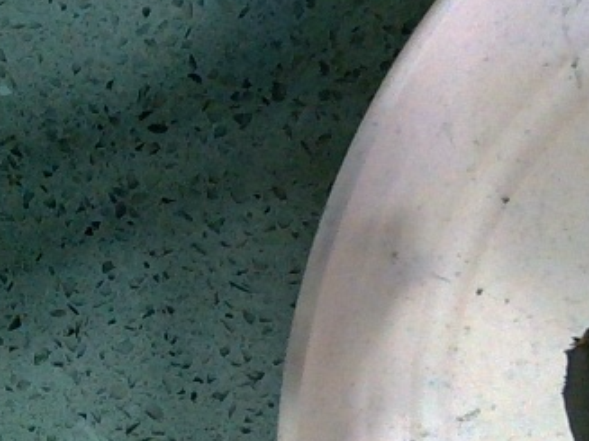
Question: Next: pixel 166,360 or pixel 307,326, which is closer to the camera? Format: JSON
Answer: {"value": "pixel 307,326"}

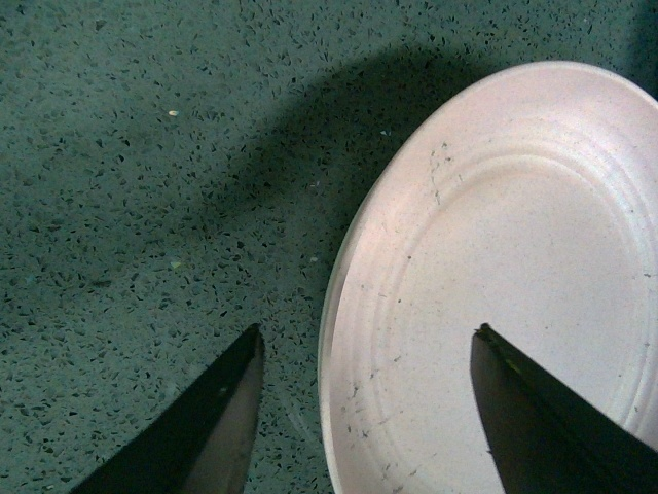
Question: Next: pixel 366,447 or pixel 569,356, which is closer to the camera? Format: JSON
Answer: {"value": "pixel 366,447"}

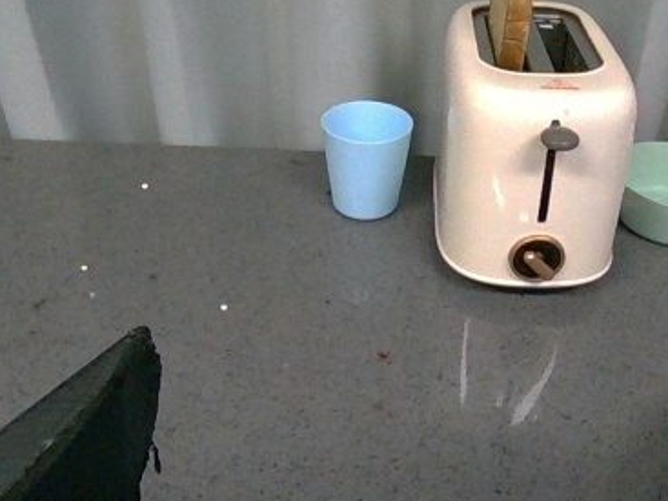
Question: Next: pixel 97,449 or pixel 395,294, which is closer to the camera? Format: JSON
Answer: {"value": "pixel 97,449"}

